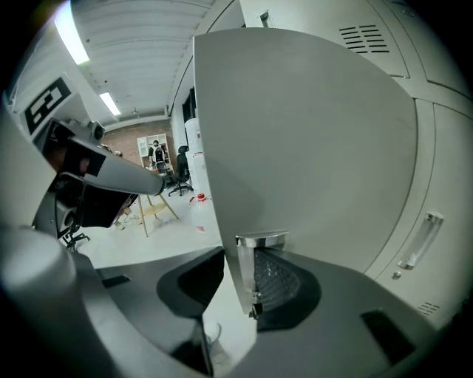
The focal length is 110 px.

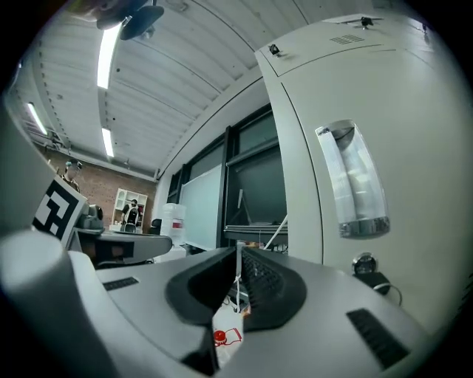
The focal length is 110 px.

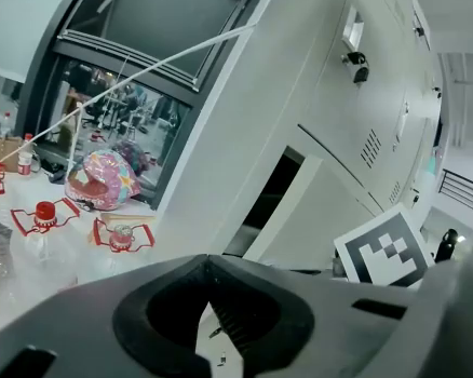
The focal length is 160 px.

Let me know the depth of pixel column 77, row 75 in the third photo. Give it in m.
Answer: 0.54 m.
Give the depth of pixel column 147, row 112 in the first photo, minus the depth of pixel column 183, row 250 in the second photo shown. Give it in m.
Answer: 1.76 m.
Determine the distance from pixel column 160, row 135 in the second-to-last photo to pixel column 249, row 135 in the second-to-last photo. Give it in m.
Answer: 2.04 m.
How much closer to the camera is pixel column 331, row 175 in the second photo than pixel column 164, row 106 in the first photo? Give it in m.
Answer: 2.79 m.
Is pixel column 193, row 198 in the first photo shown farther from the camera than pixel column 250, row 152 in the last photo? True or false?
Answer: True.
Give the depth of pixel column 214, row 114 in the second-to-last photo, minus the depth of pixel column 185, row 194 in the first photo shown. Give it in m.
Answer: -1.27 m.
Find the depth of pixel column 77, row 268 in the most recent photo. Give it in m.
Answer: 0.35 m.
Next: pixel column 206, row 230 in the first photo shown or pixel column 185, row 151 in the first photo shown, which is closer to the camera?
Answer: Pixel column 206, row 230 in the first photo shown.
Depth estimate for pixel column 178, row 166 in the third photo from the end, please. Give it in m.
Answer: 2.38 m.
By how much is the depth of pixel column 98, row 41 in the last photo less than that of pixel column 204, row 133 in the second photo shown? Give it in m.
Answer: 1.33 m.
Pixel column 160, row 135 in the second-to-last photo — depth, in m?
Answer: 2.06 m.
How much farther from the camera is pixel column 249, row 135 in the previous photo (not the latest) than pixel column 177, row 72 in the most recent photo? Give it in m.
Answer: 0.81 m.
